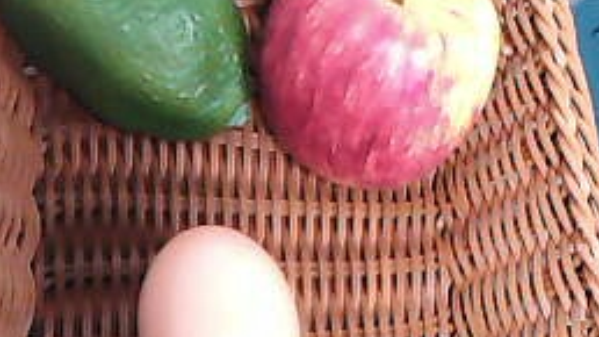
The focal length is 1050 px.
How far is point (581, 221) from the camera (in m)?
0.32
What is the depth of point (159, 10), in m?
0.29
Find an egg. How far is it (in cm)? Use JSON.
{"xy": [217, 310], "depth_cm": 27.9}
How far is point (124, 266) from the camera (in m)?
0.32
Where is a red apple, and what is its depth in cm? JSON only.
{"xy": [381, 29], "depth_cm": 29.1}
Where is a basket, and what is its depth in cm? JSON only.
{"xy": [463, 296], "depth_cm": 34.7}
